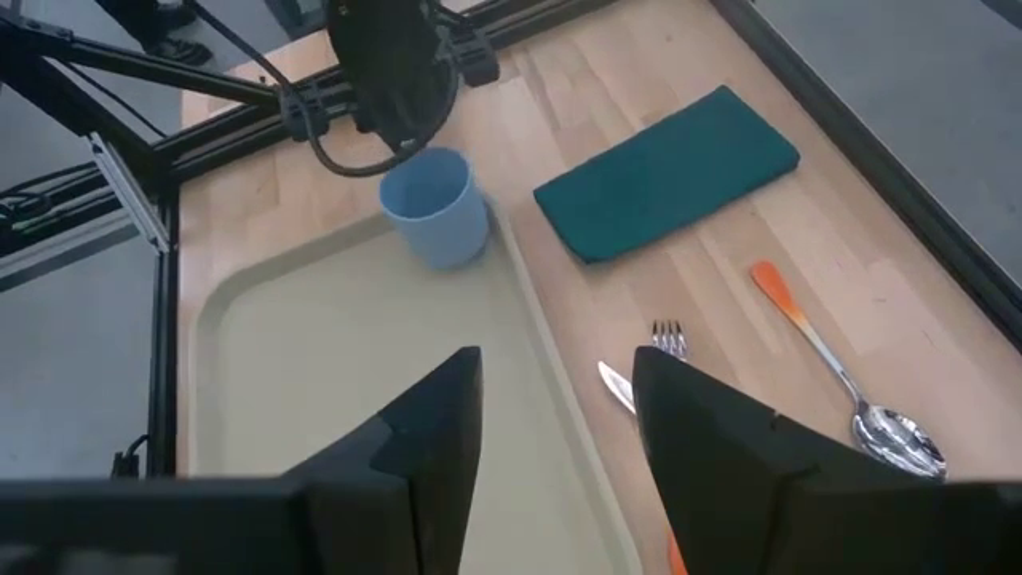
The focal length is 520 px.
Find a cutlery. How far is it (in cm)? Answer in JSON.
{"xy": [891, 438], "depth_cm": 36.3}
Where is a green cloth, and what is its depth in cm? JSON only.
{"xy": [711, 152], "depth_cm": 51.1}
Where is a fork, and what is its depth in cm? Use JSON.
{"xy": [668, 326], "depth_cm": 45.3}
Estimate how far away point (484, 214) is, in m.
0.499
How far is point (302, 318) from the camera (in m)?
0.545
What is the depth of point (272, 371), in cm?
52.5
